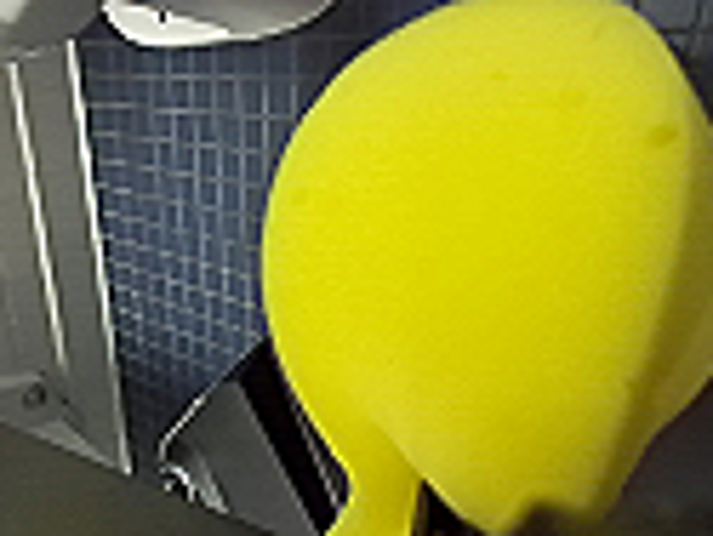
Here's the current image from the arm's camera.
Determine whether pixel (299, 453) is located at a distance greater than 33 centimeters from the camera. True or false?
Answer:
True
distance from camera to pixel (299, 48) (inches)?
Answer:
~26.7 inches
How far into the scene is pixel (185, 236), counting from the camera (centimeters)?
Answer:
~91.3 centimeters
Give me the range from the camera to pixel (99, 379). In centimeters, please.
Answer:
~114.5 centimeters
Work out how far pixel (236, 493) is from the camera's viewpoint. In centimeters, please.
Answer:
~52.3 centimeters
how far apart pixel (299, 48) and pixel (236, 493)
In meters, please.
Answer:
~0.556 meters
